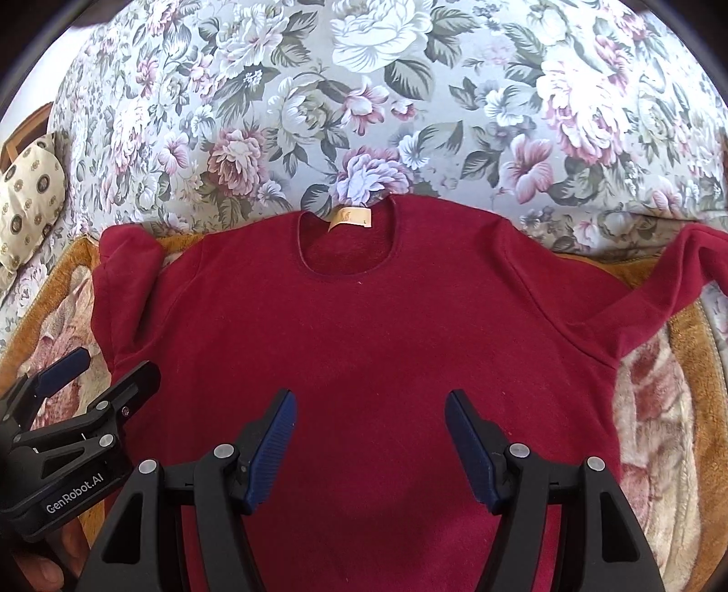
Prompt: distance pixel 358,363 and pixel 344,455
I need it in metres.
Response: Straight line: 0.059 metres.

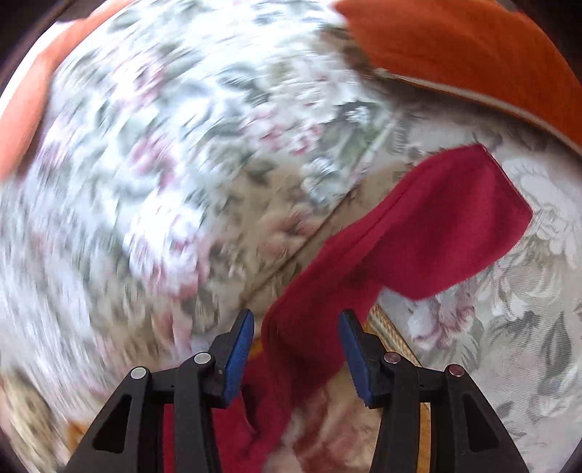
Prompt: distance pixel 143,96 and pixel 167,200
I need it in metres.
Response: Straight line: 0.137 metres.

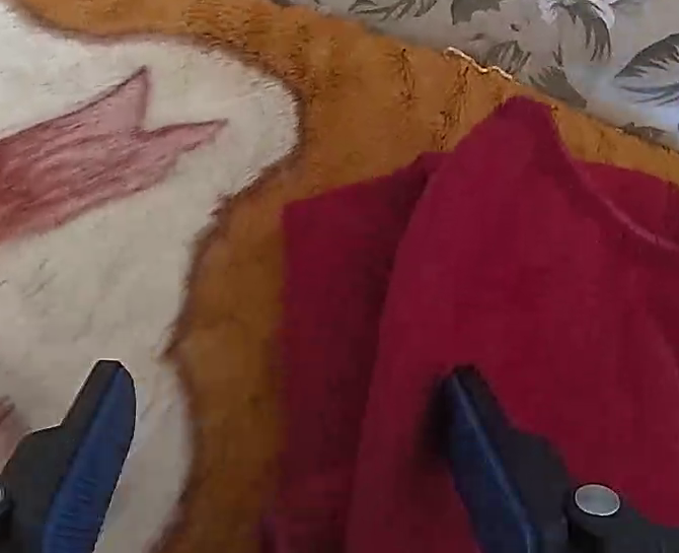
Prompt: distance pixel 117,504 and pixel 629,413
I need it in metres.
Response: Straight line: 0.130 metres.

